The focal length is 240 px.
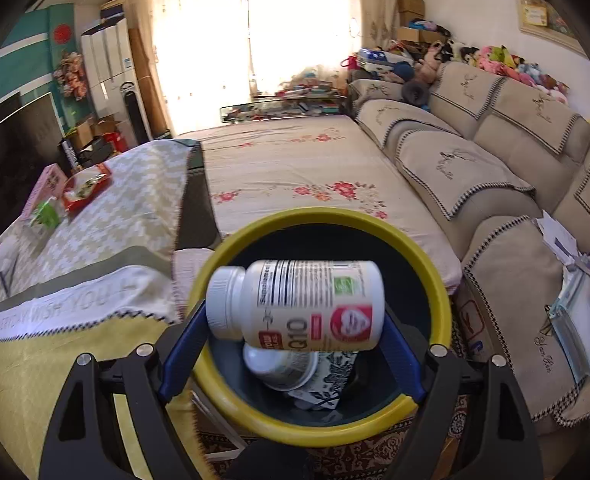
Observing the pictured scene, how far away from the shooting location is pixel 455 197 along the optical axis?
720mm

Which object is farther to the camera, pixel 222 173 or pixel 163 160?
pixel 222 173

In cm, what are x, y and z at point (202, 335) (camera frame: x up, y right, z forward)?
(-4.6, -4.4, 10.0)

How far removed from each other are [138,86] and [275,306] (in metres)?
2.824

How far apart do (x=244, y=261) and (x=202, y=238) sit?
0.283 m

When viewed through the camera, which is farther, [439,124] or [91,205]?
[439,124]

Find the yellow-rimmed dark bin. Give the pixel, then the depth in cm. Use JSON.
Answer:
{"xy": [320, 217], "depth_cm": 26.1}

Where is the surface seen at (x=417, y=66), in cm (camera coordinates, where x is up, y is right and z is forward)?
(155.9, 111.2, 146.5)

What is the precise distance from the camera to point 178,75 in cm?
191.3

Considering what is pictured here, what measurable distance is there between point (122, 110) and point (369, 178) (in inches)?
91.76

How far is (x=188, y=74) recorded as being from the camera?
6.339 feet

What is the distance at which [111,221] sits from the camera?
211mm

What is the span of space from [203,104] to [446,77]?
8.083 feet

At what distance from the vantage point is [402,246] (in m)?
0.224

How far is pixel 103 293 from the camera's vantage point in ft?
0.471

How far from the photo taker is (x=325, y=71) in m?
2.091

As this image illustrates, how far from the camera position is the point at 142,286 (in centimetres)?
15.3

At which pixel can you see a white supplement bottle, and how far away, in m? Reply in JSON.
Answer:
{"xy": [297, 303], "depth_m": 0.096}

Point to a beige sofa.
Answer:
[503, 183]
